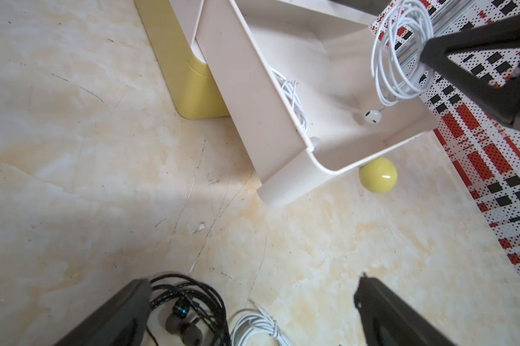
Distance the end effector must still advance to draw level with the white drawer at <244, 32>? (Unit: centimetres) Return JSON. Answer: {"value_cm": 9.8}
